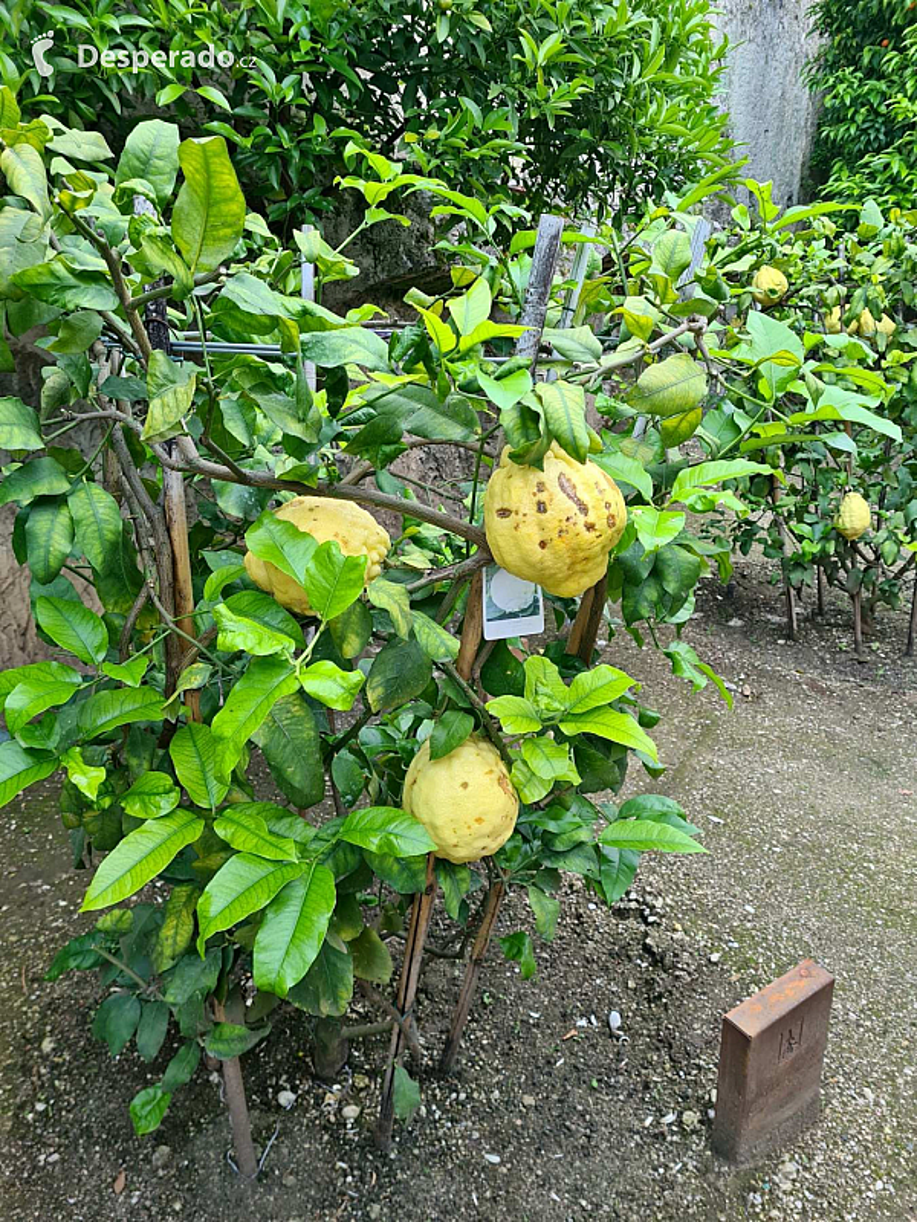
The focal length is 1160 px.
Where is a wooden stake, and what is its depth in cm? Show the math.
Position in the image: (407, 999)
Edge pixels: (379, 1149), (431, 853)
Size in pixels = sqrt((431 - 379)^2 + (1149 - 853)^2) = 301 px
Actual size ≈ 39.0 cm
Depth = focal length * actual size / size in pixels = 1160 * 39.0 / 301 = 150.3 cm
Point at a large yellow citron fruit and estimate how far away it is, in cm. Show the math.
Position in the image: (554, 521)
Edge pixels: (495, 471), (605, 567)
Size in pixels = sqrt((605 - 495)^2 + (567 - 471)^2) = 146 px
Actual size ≈ 13.7 cm
Depth = focal length * actual size / size in pixels = 1160 * 13.7 / 146 = 108.8 cm
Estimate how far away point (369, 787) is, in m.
1.475
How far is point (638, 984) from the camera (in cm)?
193.0
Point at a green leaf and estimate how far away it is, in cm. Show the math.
Position in the image: (207, 205)
Edge pixels: (207, 136), (207, 271)
Size in pixels = 271 - 136 = 135 px
Actual size ≈ 11.4 cm
Depth = focal length * actual size / size in pixels = 1160 * 11.4 / 135 = 98.0 cm
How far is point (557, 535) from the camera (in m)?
1.070
